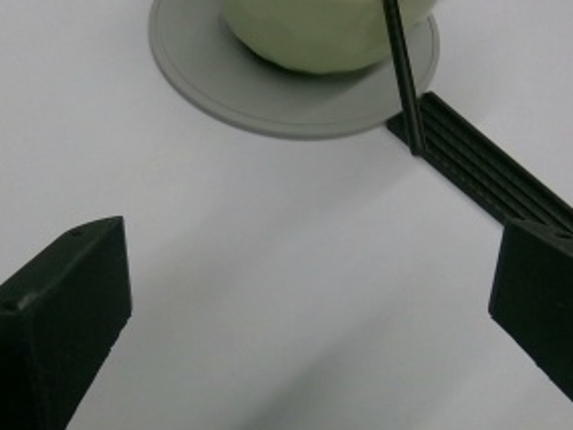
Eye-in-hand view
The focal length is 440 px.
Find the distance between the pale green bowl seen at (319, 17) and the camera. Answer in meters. Estimated at 0.163 m.
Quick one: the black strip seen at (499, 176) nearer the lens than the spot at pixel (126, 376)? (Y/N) N.
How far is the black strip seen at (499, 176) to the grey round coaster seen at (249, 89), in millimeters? About 125 mm, straight-line.
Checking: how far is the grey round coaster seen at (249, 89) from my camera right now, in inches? Close to 8.4 in.
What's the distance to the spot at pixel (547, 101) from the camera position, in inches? Its depth is about 9.2 in.
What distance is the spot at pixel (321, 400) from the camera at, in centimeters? It's about 15.6 cm away.
